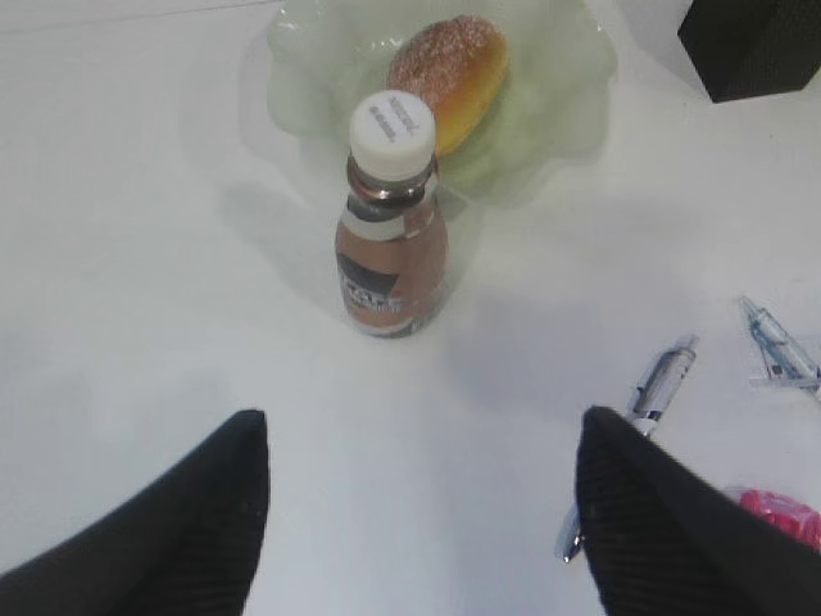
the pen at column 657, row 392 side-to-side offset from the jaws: 13.4 centimetres to the right
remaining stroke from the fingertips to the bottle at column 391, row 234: 16.3 centimetres
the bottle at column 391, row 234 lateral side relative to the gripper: Left
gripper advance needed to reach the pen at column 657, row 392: 20.9 centimetres
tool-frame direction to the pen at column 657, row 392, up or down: Down
